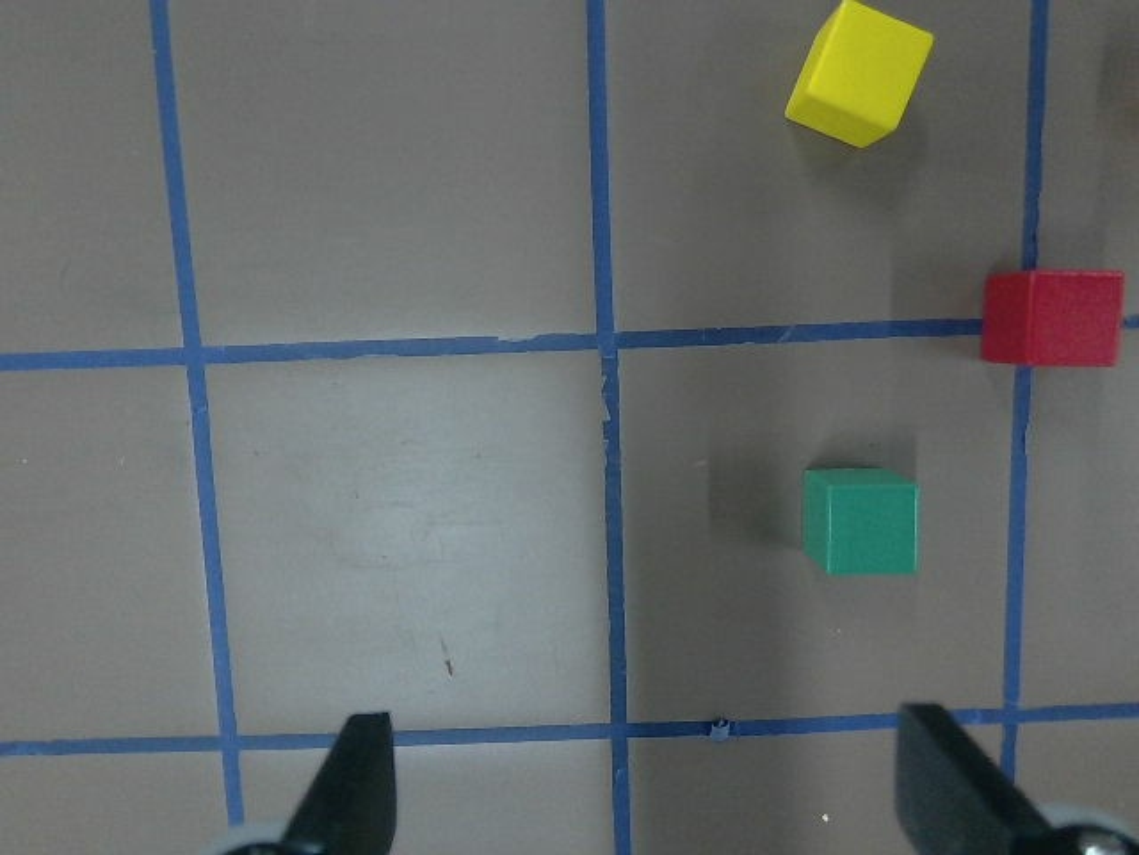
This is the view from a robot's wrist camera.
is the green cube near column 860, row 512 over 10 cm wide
no
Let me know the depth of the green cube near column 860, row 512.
43.8 cm
